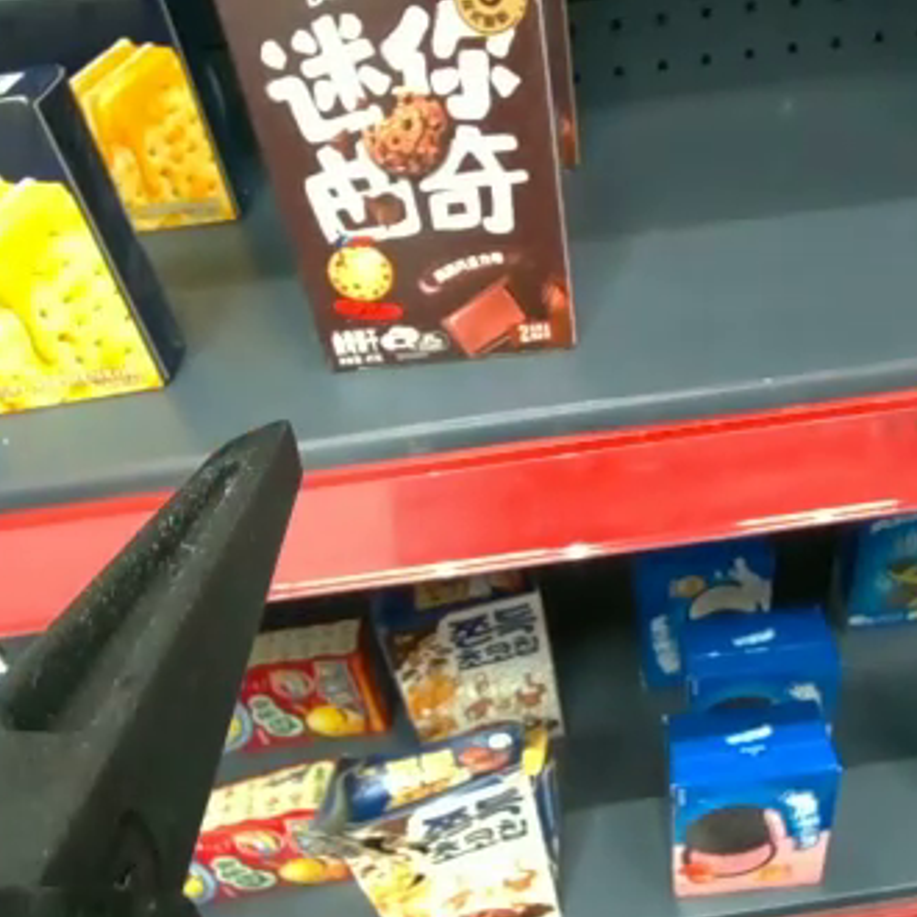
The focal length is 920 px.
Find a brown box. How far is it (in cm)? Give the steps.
Position in the image: (393, 81)
Opposite edges: (274, 184), (556, 158)
Apparent size = √((556 - 274)² + (184 - 158)²) = 283 px
Physical size ≈ 8.6 cm
Distance = focal length · physical size / apparent size = 920 · 8.6 / 283 = 28.0 cm
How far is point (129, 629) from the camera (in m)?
0.09
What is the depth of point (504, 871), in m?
0.53
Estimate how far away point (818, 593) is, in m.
0.74
